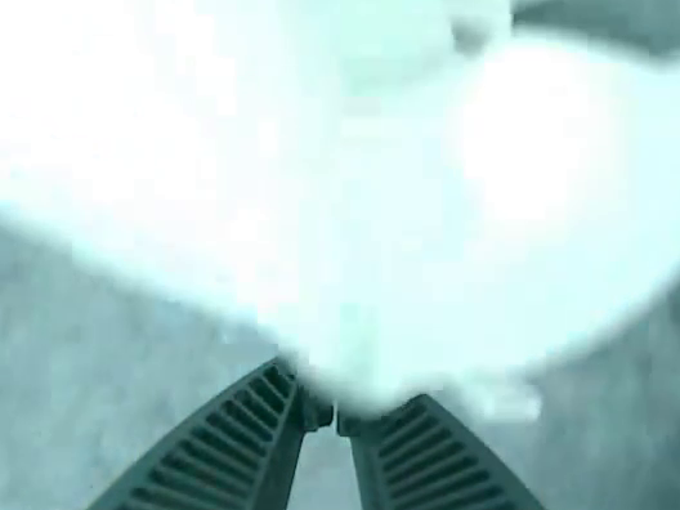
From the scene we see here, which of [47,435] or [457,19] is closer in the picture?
[457,19]

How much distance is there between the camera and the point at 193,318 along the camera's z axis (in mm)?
151

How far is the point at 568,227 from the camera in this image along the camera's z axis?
0.132 meters

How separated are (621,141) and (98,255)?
0.124m

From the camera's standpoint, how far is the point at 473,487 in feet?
0.286

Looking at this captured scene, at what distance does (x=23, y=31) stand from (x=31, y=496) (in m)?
0.133

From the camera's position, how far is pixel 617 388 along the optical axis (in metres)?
0.150

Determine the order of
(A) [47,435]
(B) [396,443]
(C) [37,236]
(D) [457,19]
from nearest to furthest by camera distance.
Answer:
(B) [396,443] < (D) [457,19] < (C) [37,236] < (A) [47,435]

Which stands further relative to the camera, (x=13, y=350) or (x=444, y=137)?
(x=13, y=350)

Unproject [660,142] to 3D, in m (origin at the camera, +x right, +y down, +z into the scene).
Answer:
(0.070, -0.025, 0.124)

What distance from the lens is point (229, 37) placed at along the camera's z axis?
118 millimetres

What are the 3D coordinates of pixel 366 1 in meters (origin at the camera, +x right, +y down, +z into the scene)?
(0.005, -0.051, 0.119)

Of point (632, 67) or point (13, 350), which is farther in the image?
point (13, 350)

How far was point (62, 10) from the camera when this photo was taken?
12.4cm

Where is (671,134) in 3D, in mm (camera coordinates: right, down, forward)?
(72, -26, 123)

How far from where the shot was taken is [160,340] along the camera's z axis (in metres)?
0.154

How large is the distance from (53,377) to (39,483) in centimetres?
4.0

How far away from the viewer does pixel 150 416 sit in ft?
0.537

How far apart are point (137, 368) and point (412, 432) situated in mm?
88

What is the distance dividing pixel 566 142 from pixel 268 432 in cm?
8.6

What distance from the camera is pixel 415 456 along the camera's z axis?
0.312 ft

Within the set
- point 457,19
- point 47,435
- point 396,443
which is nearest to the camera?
point 396,443
